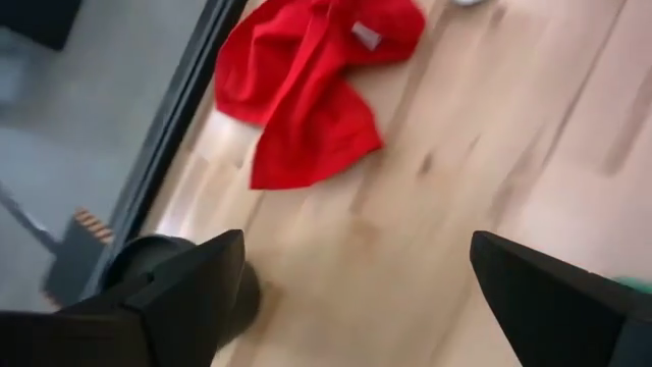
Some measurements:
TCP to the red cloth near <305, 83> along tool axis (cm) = 25.9
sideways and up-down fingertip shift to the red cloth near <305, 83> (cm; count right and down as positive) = [-3.6, -4.0]
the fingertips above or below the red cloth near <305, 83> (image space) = below
